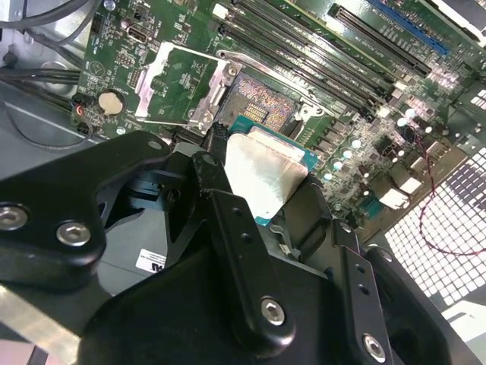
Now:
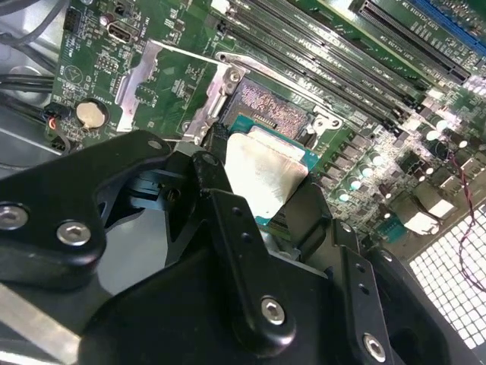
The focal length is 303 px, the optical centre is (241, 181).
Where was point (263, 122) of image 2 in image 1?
[257, 111]
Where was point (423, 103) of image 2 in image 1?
[392, 93]
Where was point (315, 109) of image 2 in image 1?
[301, 99]
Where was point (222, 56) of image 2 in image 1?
[222, 54]
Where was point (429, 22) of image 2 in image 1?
[395, 25]
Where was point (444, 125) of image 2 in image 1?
[412, 113]
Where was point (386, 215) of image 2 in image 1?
[365, 192]
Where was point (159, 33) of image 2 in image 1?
[169, 34]
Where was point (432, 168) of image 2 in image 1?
[403, 151]
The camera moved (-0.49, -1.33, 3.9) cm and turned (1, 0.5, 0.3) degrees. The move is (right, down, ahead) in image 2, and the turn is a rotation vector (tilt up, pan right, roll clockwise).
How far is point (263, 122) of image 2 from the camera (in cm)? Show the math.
Match in image 1: (257, 111)
Lens distortion: small
Corrected for the turn = (257, 111) rotated by (-1, -0.5, -0.3) degrees = (254, 117)
Shift in x = 254 - 263 = -9 px, too small to triangulate
Estimated depth ~ 22.2 cm
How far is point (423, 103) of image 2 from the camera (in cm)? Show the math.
Match in image 1: (392, 93)
Lens distortion: small
Corrected for the turn = (392, 93) rotated by (-1, -0.5, -0.3) degrees = (388, 98)
Shift in x = 388 - 423 = -35 px
Pixels from centre = 388 - 241 = 147 px
Depth = (focal length * move right - pixels from centre * move ahead) / shift = (303 * (-0.49) - 147 * 3.9) / (-35) = (-148.47 - 573.3) / (-35) = -721.77 / (-35) = 20.6 cm
